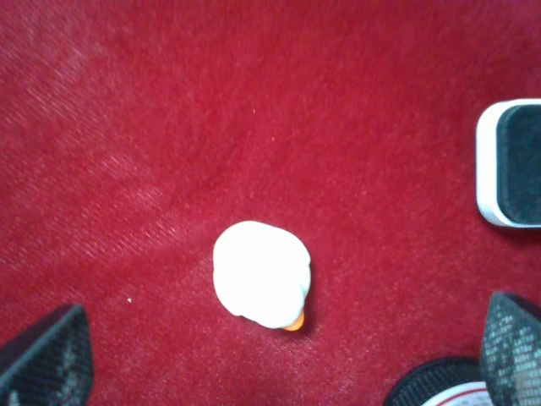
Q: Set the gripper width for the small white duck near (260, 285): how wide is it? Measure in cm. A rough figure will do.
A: 5
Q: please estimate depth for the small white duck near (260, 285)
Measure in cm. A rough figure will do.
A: 22
